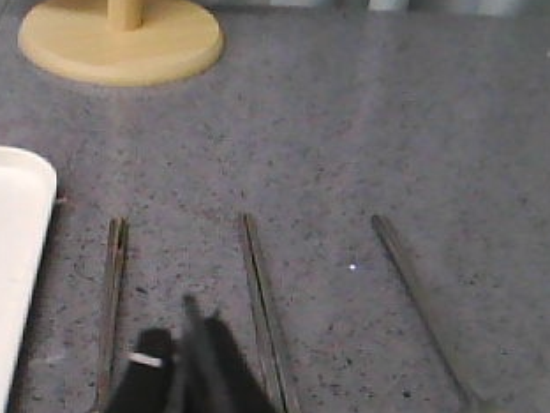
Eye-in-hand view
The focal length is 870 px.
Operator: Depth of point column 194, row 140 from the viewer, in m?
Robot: around 0.521 m
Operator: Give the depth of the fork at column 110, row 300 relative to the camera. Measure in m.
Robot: around 0.397 m
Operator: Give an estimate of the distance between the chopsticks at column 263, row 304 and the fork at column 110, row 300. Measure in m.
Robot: around 0.071 m
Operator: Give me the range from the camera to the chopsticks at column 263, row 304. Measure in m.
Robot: around 0.407 m
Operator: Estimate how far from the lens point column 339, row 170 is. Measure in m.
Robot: around 0.512 m
